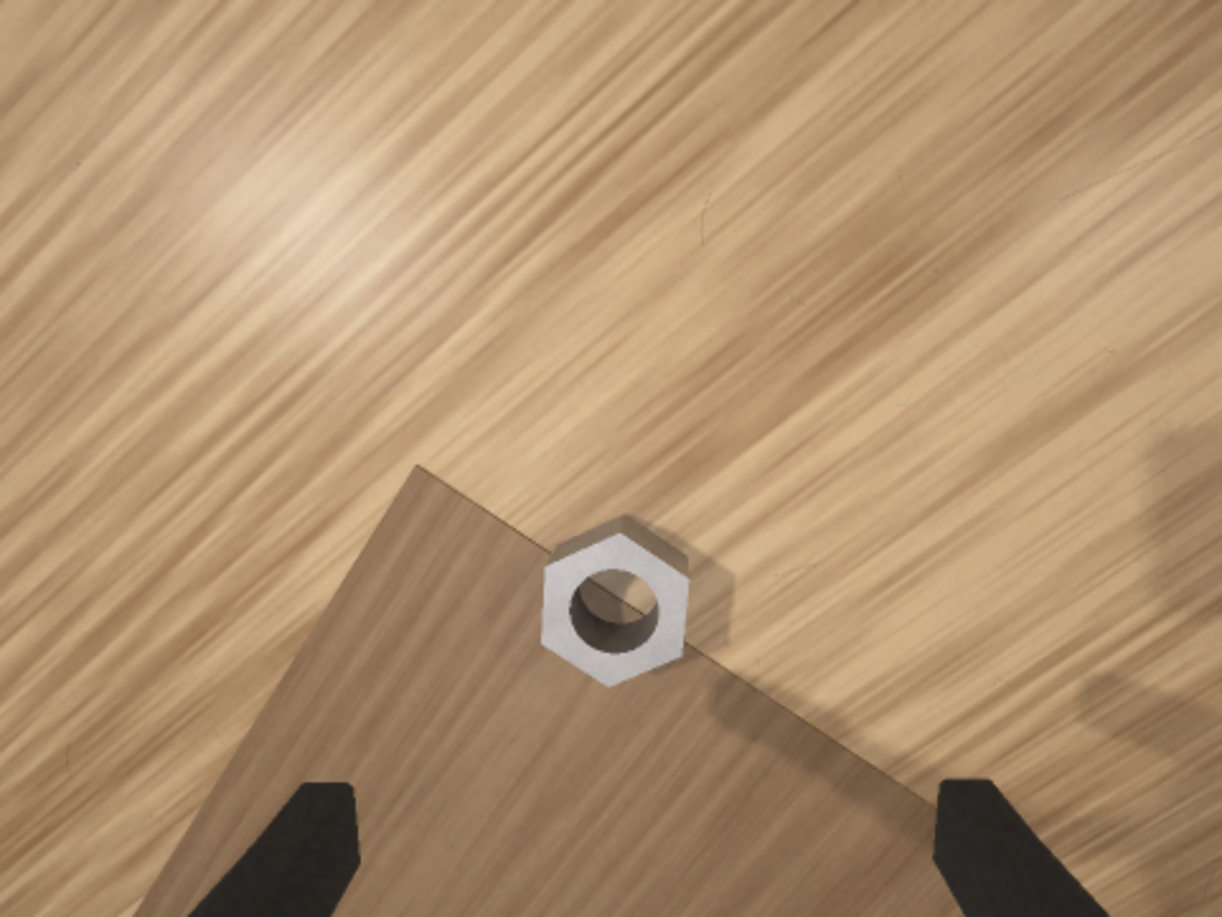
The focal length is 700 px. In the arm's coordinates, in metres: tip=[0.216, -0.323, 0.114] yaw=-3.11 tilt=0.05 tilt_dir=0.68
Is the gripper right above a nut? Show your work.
Nut: pixel (605, 638)
Where the gripper would land: (659, 581)
Offset right in the image ≈ -0.014 m
Offset up in the image ≈ -0.013 m
Image right, in the arm's axes = (cos(yaw), sin(yaw)) = (cos(-3.11), sin(-3.11)) = (-1.000, -0.032)
Image up, in the arm's axes = (-sin(yaw), cos(yaw)) = (0.032, -1.000)
Move = offset right * image right + offset up * image up = -0.014 * (-1.000, -0.032) + (-0.013) * (0.032, -1.000) = (0.014, 0.013) m
New position = tip + move = (0.216, -0.323) + (0.014, 0.013) = (0.230, -0.310) m
Length of the move = sqrt(0.014^2 + 0.013^2) = 0.019 m
Lined up (within 0.02 m)? 0.019 < 0.02, so yes
